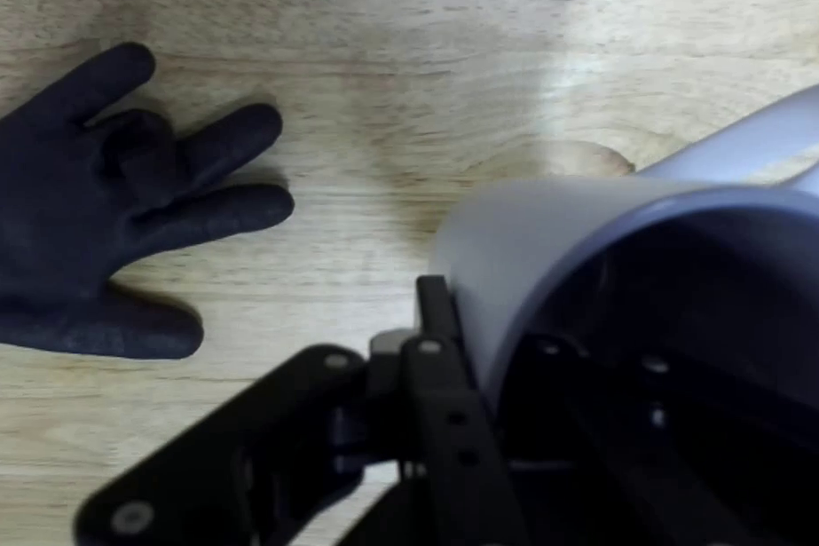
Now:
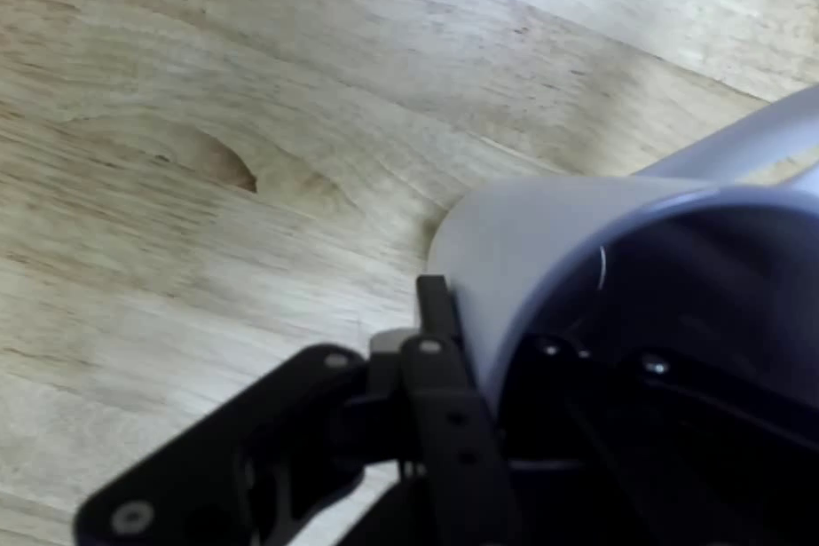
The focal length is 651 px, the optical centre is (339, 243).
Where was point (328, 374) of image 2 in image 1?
on the gripper
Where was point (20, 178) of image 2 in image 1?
[435, 230]
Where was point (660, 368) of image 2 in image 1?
on the gripper
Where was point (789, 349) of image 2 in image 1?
moved
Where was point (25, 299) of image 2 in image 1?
hidden
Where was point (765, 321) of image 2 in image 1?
moved
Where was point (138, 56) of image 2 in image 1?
[513, 94]
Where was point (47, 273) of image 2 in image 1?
hidden
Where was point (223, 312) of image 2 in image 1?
hidden
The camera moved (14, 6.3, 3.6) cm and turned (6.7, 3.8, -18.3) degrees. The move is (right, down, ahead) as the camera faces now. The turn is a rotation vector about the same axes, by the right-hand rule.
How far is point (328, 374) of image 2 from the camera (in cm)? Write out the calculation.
In image 1: it moves with the camera, so can't triangulate
Depth: about 11.6 cm
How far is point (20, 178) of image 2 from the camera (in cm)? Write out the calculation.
In image 1: (435, 230)
Lens distortion: small
With the camera's turn undone = (435, 230) rotated by (-6.7, -3.8, 18.3) degrees = (380, 329)
Shift in x = 380 - 20 = 360 px
Pixels from centre = 380 - 339 = 41 px
Depth = (focal length * move right - pixels from centre * move ahead) / shift = (651 * 14 - 41 * 3.6) / 360 = (9114 - 147.6) / 360 = 8966.4 / 360 = 24.9 cm
